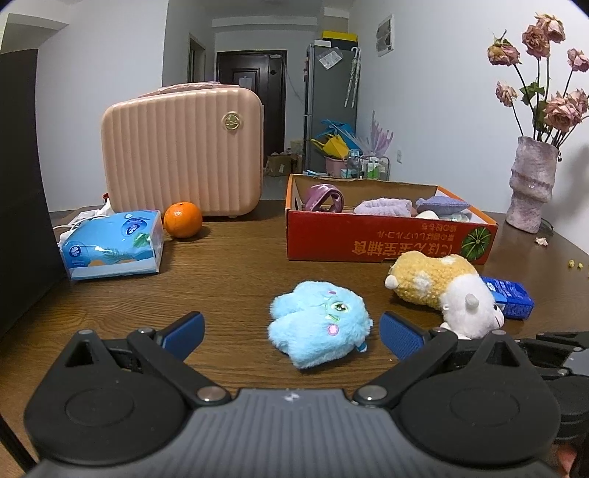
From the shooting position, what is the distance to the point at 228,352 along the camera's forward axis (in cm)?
22.2

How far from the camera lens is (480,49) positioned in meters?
0.762

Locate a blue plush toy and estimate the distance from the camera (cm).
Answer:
(320,324), 21.0 cm

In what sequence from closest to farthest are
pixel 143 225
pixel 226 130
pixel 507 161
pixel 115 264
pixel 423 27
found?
pixel 115 264
pixel 143 225
pixel 226 130
pixel 507 161
pixel 423 27

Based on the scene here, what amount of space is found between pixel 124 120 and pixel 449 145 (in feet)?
4.584

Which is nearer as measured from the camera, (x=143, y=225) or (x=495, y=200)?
(x=143, y=225)

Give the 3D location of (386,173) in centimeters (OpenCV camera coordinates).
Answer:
(72.4, -56.3, 199.7)

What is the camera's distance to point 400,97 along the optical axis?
166.4cm

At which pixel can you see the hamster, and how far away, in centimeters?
(441,291), 24.2 centimeters

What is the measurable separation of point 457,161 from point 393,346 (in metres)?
1.351

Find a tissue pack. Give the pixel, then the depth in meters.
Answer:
(110, 245), 0.288 meters

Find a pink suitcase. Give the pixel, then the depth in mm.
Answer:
[184,162], 428 mm

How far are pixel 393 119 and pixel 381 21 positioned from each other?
101.2 cm

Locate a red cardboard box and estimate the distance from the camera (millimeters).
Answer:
(386, 239), 351 millimeters

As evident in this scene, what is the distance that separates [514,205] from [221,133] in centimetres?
71.6

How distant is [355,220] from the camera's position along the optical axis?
1.107ft

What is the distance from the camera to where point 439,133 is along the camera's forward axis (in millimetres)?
1258

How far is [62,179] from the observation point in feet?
7.512

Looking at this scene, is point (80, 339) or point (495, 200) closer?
point (80, 339)

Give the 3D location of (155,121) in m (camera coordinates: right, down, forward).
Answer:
(-0.233, -0.210, 0.389)

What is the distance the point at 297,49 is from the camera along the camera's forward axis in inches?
147.22

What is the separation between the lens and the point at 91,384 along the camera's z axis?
0.166 feet
